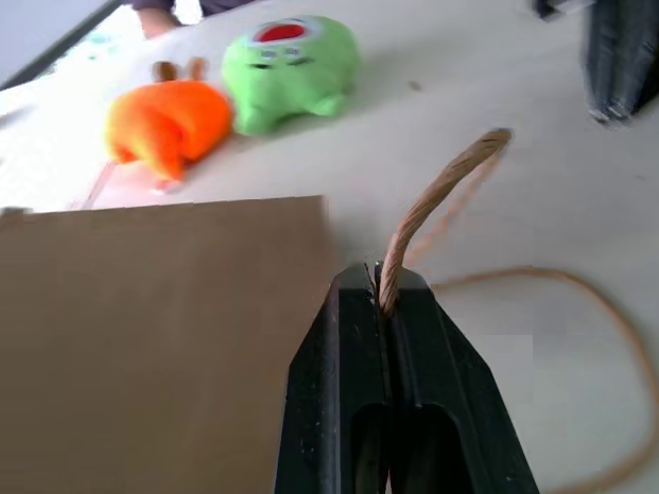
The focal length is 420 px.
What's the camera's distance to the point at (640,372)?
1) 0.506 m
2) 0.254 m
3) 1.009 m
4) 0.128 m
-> 4
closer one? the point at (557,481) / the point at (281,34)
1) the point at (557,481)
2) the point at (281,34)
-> 1
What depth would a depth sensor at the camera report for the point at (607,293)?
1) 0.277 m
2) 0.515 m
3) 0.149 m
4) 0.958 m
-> 3
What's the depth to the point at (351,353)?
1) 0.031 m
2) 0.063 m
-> 2
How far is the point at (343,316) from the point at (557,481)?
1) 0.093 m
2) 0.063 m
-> 1
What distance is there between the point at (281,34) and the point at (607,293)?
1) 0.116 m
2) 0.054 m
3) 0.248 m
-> 3
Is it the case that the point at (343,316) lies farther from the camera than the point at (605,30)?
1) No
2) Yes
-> 1
